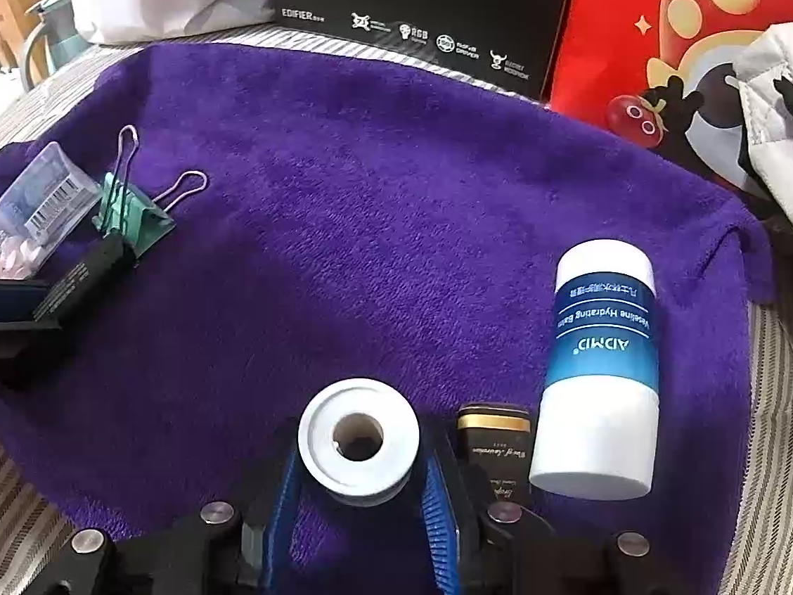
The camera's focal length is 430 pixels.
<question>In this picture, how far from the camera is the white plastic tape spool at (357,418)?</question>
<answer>Around 4.0 in</answer>
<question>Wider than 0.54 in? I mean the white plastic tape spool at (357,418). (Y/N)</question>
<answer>Y</answer>
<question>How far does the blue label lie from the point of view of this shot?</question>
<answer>Around 4.3 in</answer>
